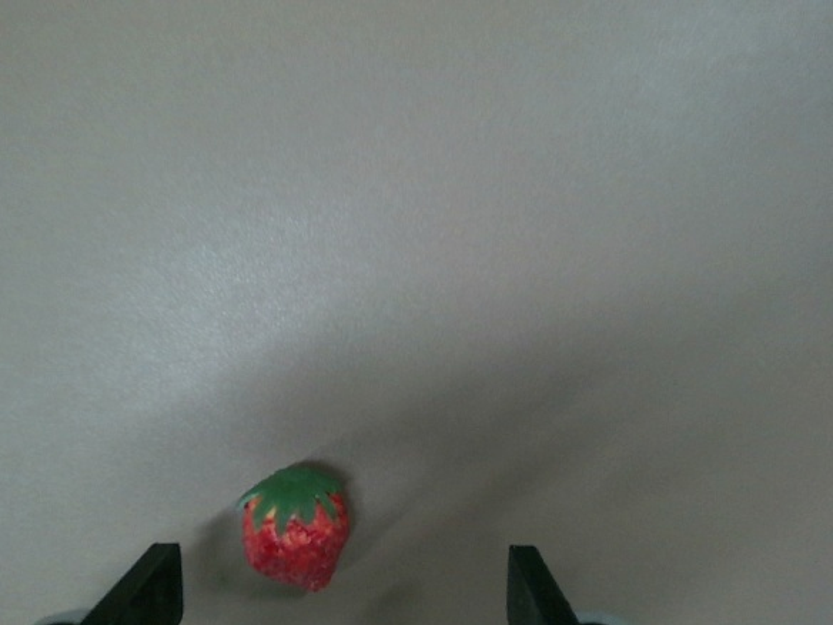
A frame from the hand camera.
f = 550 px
distance from fingertips to the strawberry at <295, 514>? In centimetres, please. Roughly is fine. 2
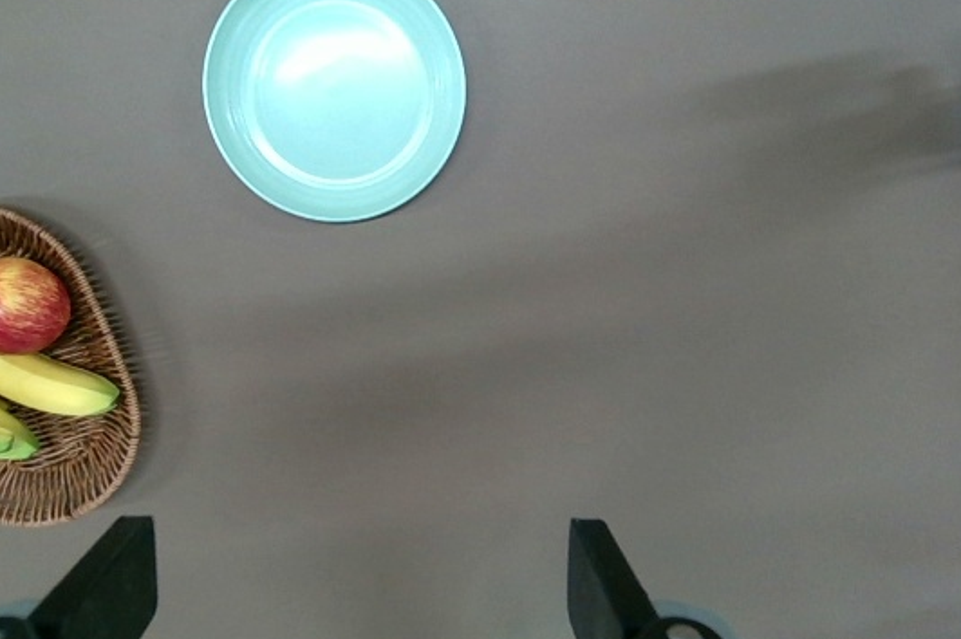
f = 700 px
distance from fingertips to the plate at <333, 76>? In centimetres, please. Roughly is fine. 44
